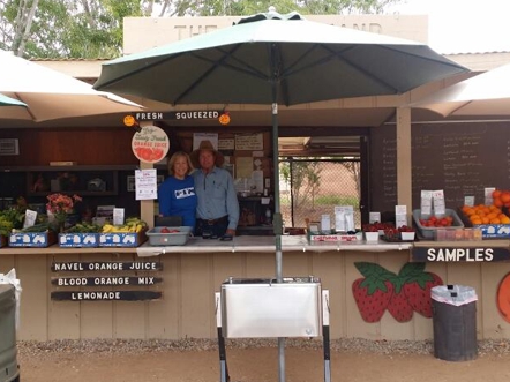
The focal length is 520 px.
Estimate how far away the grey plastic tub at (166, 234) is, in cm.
440.2
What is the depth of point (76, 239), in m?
4.438
